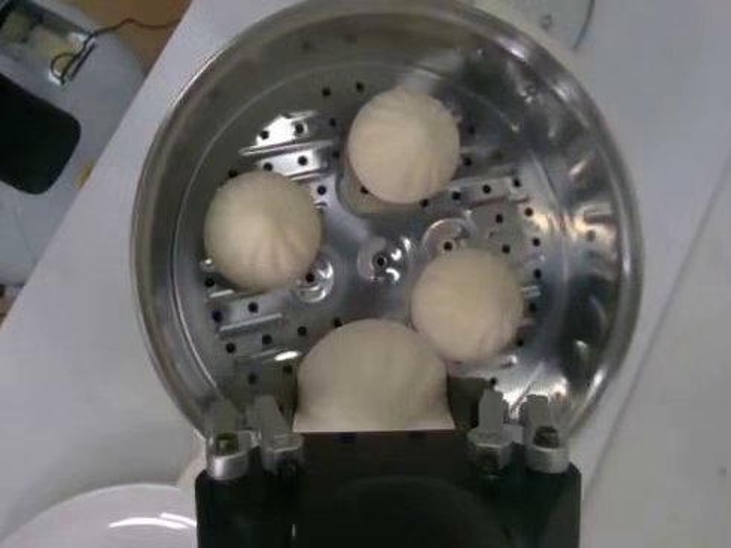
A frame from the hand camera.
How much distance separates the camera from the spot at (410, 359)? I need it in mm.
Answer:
233 mm.
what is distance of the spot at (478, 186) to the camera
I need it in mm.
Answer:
362 mm.
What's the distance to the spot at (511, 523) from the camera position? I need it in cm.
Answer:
12.7 cm.
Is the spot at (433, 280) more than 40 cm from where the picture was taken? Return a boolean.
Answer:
False
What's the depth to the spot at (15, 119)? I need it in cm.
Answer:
85.3 cm.
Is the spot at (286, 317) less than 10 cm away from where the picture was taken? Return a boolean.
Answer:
False
